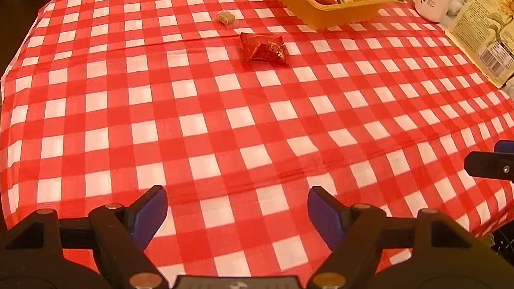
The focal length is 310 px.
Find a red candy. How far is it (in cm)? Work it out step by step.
Position in the image: (268, 47)
Endpoints: (243, 45), (286, 50)
Apparent size = √((286 − 243)² + (50 − 45)²) = 43 px
Physical size ≈ 6.1 cm
Distance from the camera = focal length × physical size ÷ apparent size = 310 × 6.1 ÷ 43 = 44.0 cm
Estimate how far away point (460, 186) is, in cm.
33.0
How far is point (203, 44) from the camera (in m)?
0.439
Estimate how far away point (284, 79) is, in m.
0.417
